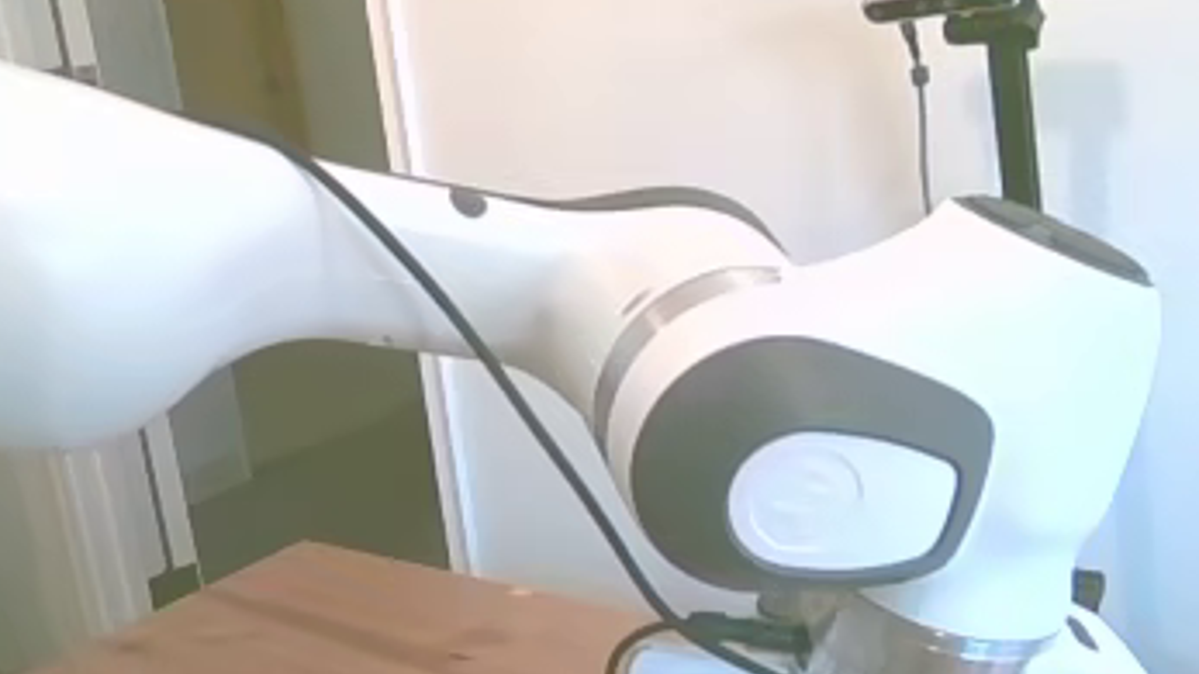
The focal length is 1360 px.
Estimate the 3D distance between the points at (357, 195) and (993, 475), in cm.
22.4
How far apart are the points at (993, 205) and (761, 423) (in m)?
0.108
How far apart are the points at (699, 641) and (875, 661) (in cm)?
6.3
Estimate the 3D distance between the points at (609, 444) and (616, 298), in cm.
5.7
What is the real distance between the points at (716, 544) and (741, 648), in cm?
10.4
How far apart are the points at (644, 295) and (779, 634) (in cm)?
13.6
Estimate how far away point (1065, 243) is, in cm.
40.5
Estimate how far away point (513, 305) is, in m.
0.493
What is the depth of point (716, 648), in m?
0.487
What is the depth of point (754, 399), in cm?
38.5
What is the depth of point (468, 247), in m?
0.478
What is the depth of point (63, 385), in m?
0.349
